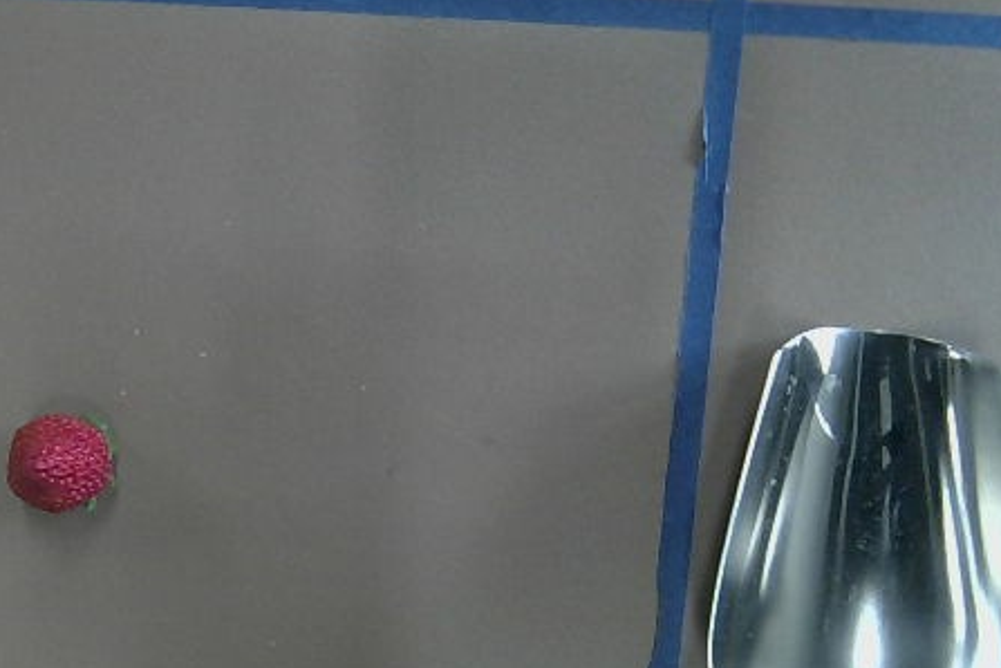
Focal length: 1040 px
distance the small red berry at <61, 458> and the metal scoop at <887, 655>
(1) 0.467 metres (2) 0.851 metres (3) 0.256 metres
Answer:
3
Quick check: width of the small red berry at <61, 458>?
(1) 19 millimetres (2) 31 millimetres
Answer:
2
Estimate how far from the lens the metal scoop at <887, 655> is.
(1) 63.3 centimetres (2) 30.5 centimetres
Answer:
2
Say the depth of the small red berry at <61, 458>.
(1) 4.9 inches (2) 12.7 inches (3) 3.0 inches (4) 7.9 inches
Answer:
2
